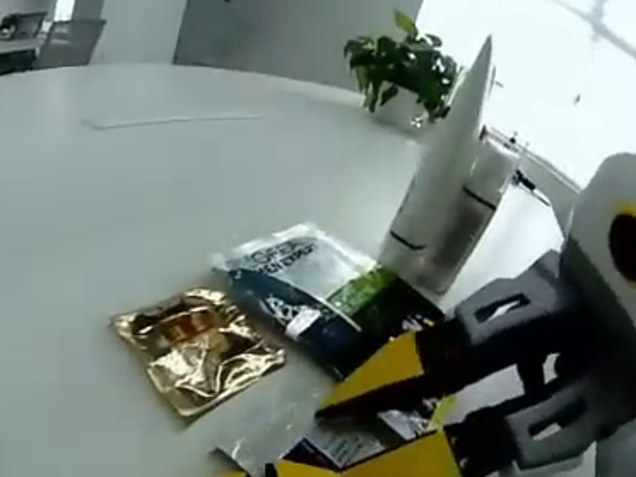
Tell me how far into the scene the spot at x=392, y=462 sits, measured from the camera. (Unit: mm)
106 mm.

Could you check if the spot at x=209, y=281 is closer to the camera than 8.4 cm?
No.

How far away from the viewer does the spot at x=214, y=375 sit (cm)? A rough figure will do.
14 cm.

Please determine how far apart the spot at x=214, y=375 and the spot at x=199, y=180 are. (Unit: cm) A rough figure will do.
20 cm.

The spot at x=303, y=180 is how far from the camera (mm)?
370 mm.

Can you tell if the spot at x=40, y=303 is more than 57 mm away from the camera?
Yes.

